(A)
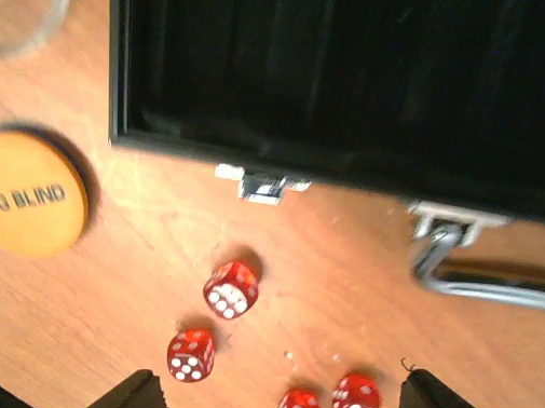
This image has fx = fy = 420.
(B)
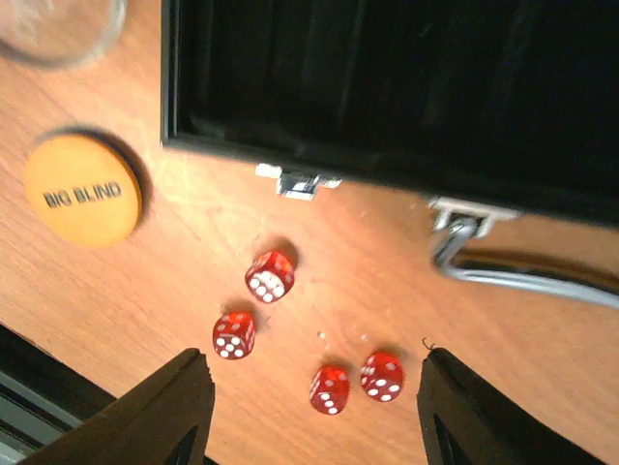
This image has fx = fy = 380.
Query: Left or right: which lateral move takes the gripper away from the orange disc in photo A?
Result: right
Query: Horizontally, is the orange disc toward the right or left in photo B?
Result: left
